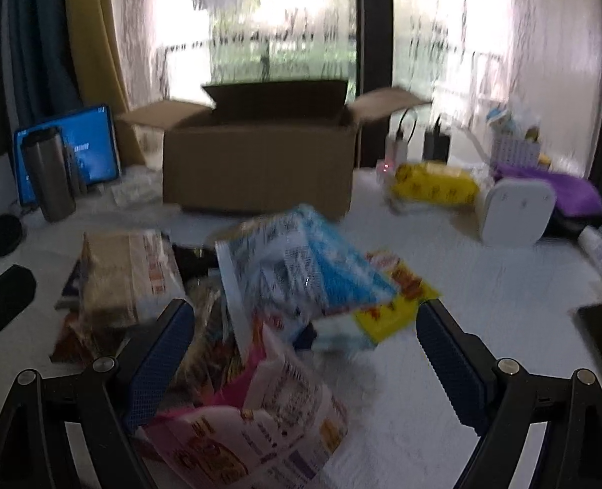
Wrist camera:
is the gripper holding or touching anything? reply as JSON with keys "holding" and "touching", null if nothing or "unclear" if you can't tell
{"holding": null, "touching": "unclear"}
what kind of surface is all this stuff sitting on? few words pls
a white or light grey tabletop
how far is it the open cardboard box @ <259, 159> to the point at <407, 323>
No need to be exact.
about 0.27 m
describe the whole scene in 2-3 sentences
A pile of packaged items in crinkly wrappers, including pink, blue-and-white and yellow ones, sits on a pale table in front of an open cardboard box. A screen and a dark metallic tumbler are at the back left, and assorted items including a yellow packet and a white device are at the back right. Windows and curtains are behind the table, and black gripper fingers show at the bottom of the frame.
